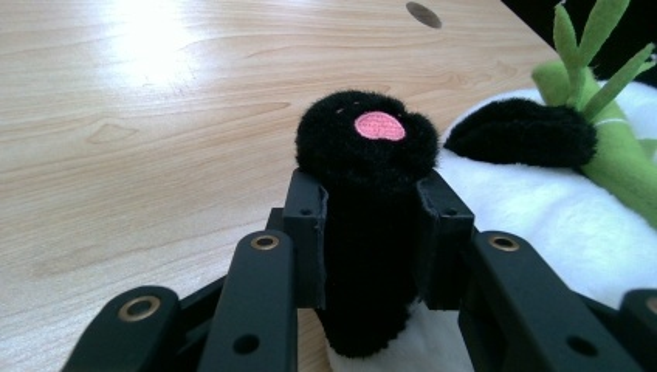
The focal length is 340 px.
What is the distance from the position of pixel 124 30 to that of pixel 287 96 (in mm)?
105

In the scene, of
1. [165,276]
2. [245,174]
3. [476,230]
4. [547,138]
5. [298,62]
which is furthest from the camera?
[298,62]

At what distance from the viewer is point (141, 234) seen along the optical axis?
142 mm

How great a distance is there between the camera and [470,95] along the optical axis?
324 millimetres

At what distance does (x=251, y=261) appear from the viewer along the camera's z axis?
0.068 m

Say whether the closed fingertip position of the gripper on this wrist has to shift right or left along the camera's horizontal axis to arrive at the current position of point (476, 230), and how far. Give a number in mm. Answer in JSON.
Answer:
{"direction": "right", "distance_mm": 24}

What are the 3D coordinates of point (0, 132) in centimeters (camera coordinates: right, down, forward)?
(-14.0, -2.3, 14.3)

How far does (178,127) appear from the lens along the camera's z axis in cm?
17.8

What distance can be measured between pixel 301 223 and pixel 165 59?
17.7 centimetres

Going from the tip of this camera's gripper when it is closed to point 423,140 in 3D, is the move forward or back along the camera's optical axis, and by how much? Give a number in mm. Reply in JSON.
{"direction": "back", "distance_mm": 23}

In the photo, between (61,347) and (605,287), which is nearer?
(605,287)

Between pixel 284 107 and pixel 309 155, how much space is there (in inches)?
5.31

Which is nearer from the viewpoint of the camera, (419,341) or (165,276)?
(419,341)

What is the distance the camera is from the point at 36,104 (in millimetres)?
156

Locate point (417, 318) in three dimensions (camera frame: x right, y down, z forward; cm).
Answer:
(2.6, 3.8, 9.7)

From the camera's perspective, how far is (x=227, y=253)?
5.93 inches

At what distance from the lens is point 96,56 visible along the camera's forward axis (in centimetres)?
18.4

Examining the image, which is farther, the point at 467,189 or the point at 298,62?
the point at 298,62

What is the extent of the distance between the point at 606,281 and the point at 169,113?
0.634ft

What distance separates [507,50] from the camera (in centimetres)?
43.3

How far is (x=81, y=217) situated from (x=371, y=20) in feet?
0.984

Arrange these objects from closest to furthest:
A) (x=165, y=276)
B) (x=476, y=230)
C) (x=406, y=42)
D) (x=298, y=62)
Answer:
(x=476, y=230) → (x=165, y=276) → (x=298, y=62) → (x=406, y=42)

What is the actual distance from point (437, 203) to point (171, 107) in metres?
0.159

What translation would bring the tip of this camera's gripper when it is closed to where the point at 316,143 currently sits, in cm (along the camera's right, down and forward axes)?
(-1.3, -1.3, -2.3)

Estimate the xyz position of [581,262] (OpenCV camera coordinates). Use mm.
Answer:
(64, 19, 84)

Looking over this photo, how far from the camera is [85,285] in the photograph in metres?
0.124

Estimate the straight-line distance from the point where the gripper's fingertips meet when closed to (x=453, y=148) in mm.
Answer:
41
